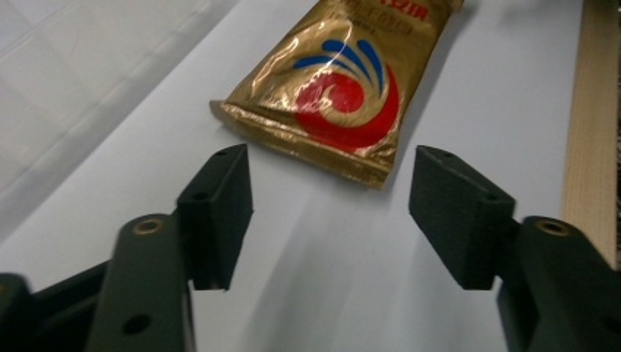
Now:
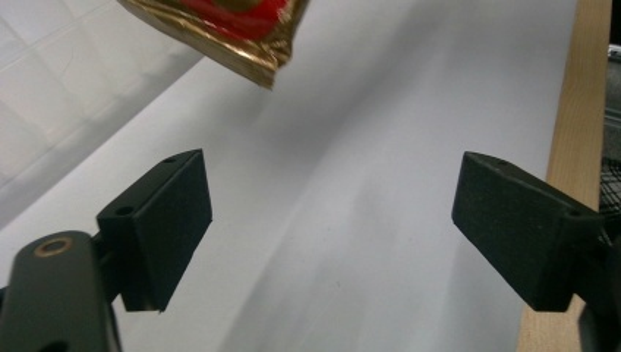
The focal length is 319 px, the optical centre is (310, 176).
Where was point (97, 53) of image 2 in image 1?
[103, 31]
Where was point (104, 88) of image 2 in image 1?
[112, 69]
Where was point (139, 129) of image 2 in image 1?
[152, 110]
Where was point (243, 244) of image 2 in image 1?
[273, 221]
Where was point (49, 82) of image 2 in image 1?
[57, 65]
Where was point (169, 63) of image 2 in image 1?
[174, 40]
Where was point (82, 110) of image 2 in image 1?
[92, 93]
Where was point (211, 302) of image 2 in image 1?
[248, 279]
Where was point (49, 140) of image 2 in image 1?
[61, 125]
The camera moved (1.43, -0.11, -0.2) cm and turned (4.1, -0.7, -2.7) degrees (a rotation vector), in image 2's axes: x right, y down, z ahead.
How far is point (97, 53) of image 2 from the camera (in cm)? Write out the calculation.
Same point in image 1: (103, 31)
Lens distortion: small
With the camera's turn undone = (103, 31) rotated by (-4.1, 0.7, 2.7) degrees = (121, 50)
Parallax in x = 121 - 97 = 24 px
Pixels from centre = 121 - 310 = -189 px
Depth = (focal length * move right - pixels from centre * move ahead) / parallax = (319 * 1.43 - (-189) * (-0.2)) / 24 = (456.17 - 37.8) / 24 = 418.37 / 24 = 17.4 cm
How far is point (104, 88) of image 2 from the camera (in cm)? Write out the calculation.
Same point in image 1: (112, 69)
Lens distortion: small
With the camera's turn undone = (112, 69) rotated by (-4.1, 0.7, 2.7) degrees = (126, 86)
Parallax in x = 126 - 104 = 22 px
Pixels from centre = 126 - 310 = -184 px
Depth = (focal length * move right - pixels from centre * move ahead) / parallax = (319 * 1.43 - (-184) * (-0.2)) / 22 = (456.17 - 36.8) / 22 = 419.37 / 22 = 19.1 cm
